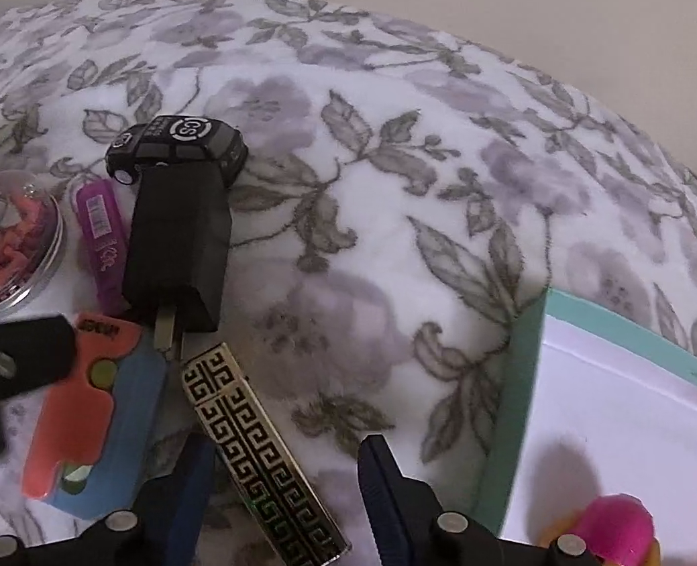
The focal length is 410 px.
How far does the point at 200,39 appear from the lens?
0.26 metres

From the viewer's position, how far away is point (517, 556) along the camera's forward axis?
6.8cm

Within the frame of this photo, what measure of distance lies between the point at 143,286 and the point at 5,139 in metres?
0.22

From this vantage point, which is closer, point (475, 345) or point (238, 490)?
point (238, 490)

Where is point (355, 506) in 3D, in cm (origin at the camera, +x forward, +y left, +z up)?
(12.4, -0.4, -7.4)

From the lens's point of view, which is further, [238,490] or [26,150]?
[26,150]

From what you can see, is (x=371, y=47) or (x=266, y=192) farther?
(x=371, y=47)

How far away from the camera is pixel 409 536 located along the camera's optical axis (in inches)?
2.83

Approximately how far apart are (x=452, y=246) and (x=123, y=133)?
173 mm

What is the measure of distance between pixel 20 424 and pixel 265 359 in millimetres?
106

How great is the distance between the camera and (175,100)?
218 mm

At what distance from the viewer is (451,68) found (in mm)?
265

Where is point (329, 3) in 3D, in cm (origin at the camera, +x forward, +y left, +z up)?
(30.7, 0.5, 25.1)

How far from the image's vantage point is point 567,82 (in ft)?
0.96

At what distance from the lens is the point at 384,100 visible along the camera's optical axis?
226 mm

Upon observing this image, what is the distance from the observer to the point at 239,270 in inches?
6.46
